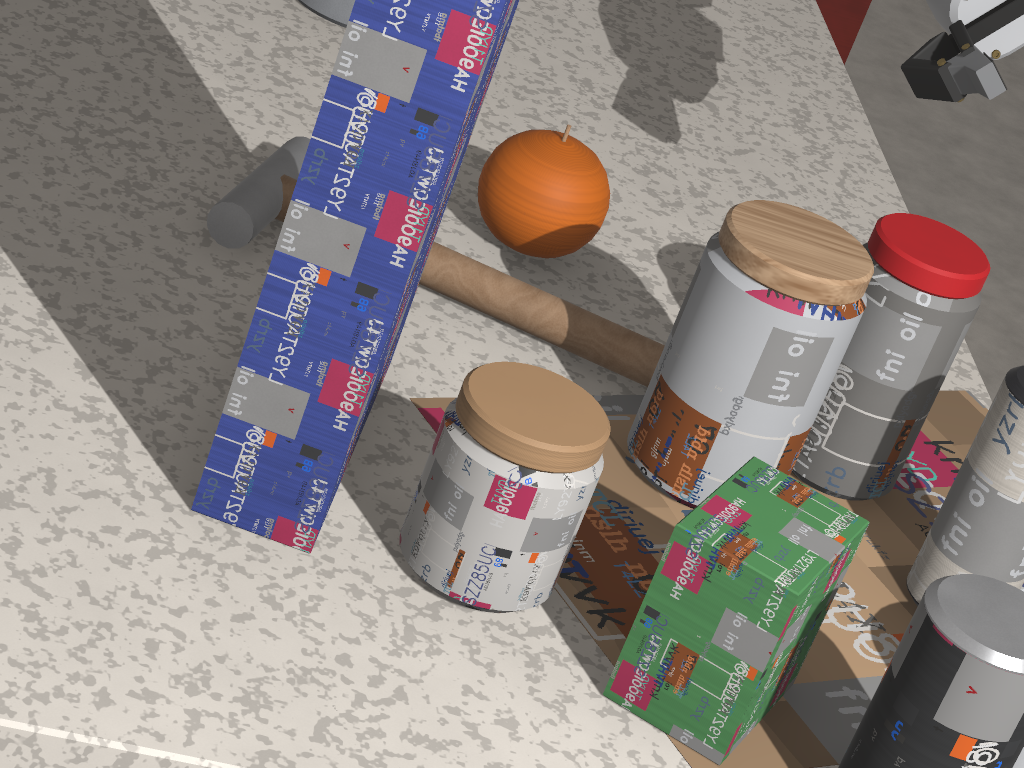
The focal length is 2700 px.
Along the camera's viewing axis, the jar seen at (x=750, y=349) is 132cm out.
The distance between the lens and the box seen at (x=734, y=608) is 116cm.
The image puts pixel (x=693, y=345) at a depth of 134cm.
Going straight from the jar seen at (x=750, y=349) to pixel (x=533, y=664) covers 21cm.
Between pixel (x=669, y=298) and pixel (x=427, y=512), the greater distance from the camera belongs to pixel (x=669, y=298).
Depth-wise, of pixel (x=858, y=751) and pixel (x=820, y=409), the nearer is pixel (x=858, y=751).
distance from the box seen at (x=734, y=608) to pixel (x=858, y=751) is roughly 8cm
